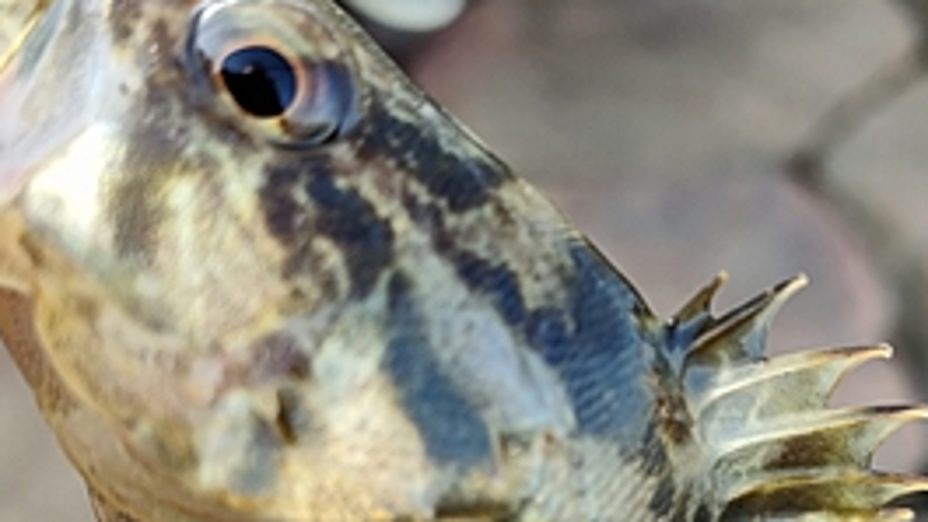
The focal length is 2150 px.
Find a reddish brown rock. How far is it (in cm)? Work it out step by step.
Position in the image: (674, 54)
Edges: (432, 92), (908, 15)
Apparent size = √((908 − 432)² + (92 − 15)²) = 482 px
Physical size ≈ 15.7 cm
Distance = focal length × physical size ÷ apparent size = 2150 × 15.7 ÷ 482 = 70.0 cm
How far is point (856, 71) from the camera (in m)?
0.714
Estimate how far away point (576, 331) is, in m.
0.243
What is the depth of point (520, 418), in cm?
23.7
